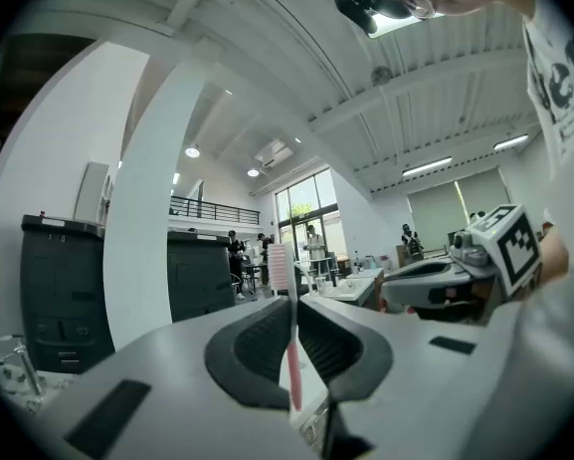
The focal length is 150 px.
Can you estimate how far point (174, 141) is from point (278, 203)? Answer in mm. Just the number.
7160
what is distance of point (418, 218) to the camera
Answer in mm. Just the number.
3882
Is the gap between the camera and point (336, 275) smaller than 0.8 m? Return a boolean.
false
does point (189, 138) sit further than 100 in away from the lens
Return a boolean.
true
